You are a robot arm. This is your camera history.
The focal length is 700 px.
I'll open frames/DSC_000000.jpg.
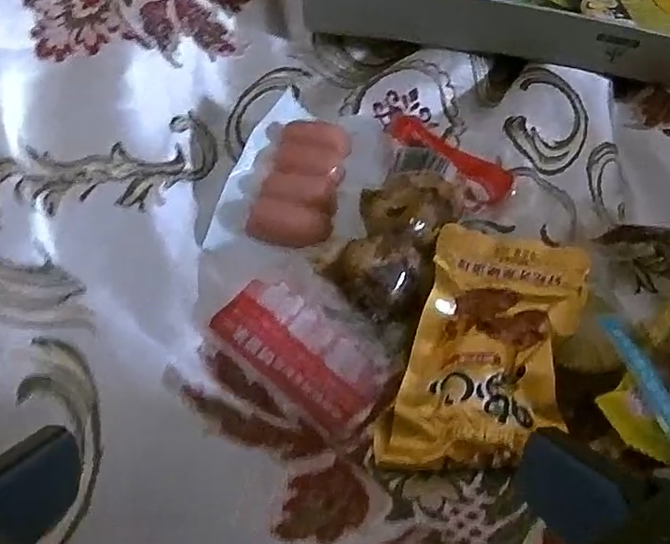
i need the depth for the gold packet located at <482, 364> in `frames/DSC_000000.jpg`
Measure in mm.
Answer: 232 mm
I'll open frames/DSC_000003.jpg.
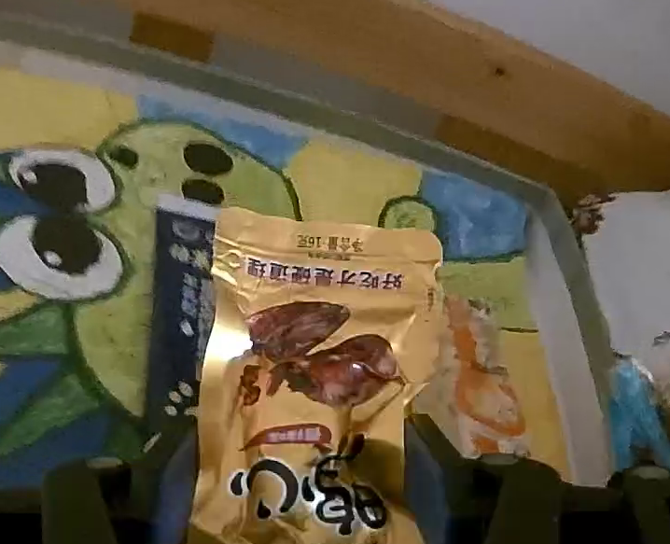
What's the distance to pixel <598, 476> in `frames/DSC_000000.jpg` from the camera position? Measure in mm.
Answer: 109 mm
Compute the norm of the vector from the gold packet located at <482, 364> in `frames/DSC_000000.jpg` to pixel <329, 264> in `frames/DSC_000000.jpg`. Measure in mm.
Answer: 68 mm
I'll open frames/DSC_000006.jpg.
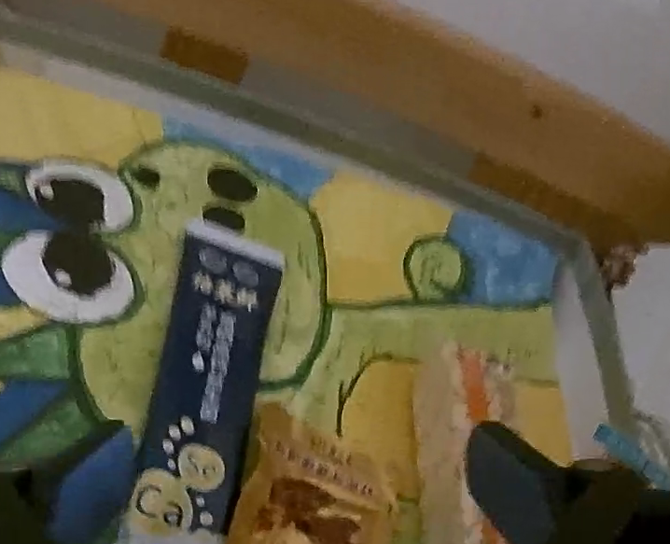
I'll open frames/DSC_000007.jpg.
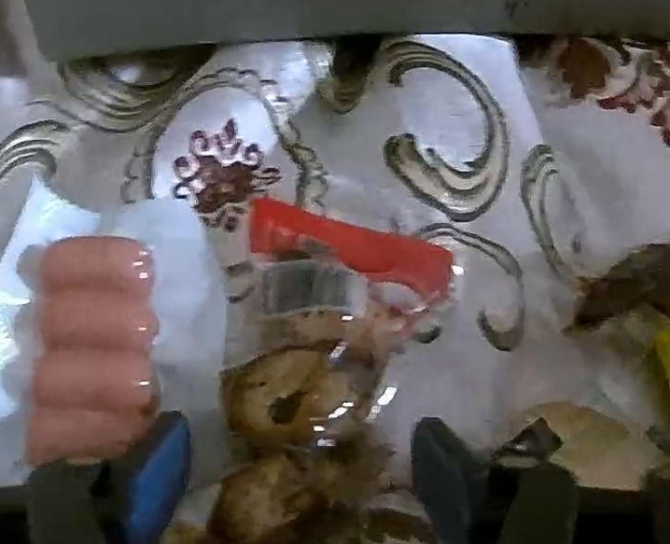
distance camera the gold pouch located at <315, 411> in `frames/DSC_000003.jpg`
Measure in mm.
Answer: 157 mm
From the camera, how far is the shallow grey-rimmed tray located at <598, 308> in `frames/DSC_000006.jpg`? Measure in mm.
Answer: 337 mm
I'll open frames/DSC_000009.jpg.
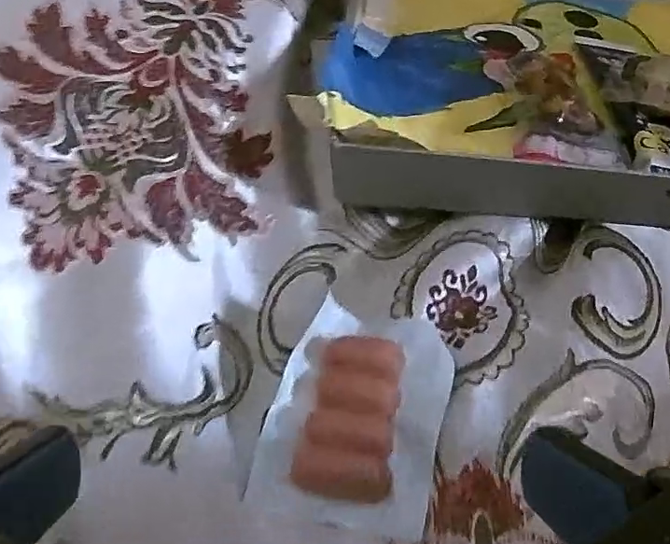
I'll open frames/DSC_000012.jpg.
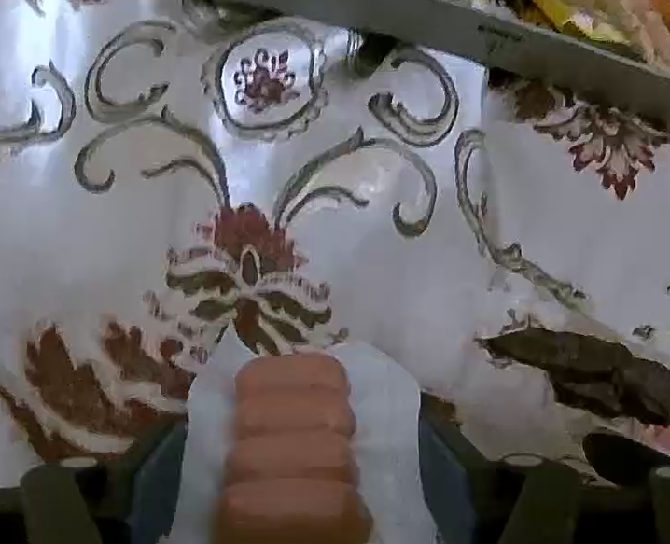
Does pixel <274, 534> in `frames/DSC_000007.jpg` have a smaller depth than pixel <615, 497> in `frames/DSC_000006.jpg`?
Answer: nope
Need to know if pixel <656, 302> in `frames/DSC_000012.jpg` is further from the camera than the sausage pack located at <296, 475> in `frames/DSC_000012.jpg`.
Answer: yep
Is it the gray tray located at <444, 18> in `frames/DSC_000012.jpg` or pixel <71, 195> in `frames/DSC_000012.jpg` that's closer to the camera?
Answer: pixel <71, 195> in `frames/DSC_000012.jpg`
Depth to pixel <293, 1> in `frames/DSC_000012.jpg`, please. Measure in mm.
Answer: 334 mm
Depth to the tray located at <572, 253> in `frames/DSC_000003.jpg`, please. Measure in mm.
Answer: 354 mm
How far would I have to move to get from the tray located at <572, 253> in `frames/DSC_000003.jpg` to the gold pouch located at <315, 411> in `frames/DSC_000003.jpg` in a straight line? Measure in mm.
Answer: 240 mm
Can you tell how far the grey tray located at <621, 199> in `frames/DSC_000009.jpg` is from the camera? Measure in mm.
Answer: 302 mm
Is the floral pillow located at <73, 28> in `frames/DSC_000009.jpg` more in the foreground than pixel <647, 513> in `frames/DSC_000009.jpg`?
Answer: nope
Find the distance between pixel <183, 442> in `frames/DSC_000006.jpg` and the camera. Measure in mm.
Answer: 222 mm
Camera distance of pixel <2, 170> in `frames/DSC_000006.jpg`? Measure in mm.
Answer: 279 mm
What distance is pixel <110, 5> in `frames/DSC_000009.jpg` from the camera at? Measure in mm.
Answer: 344 mm
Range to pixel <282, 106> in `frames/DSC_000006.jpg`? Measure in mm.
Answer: 336 mm
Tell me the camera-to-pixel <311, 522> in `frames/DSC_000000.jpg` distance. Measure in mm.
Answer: 172 mm
